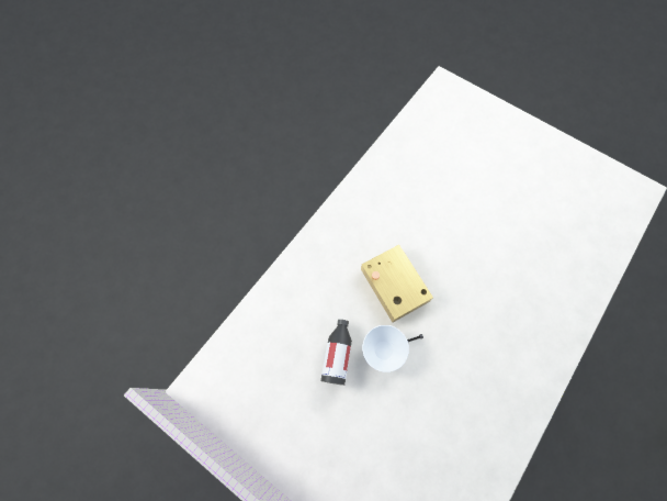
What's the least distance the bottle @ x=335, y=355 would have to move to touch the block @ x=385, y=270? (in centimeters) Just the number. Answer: 10.4
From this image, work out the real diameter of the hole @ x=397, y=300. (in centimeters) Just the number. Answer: 2.4
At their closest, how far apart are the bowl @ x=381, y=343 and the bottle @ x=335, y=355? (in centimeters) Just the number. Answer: 3.2
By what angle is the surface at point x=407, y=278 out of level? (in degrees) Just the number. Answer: 0
